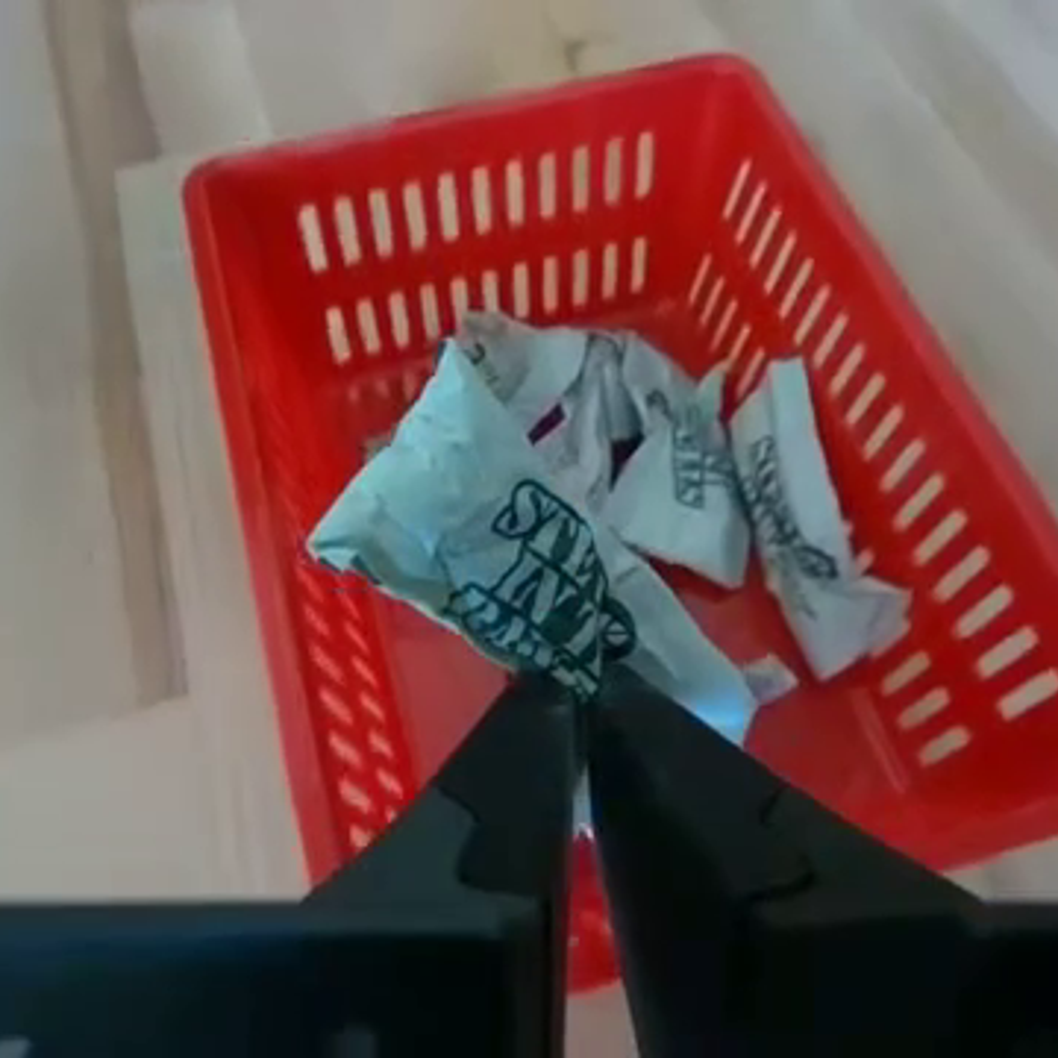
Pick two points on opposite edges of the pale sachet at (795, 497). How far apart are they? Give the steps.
Physical span ≈ 5.6 cm
Edges: (749, 396), (866, 653)
Span in the image = √((866 - 749)² + (653 - 396)²) = 282 px
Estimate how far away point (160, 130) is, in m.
0.269
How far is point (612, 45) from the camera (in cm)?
28.5
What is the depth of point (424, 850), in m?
0.064
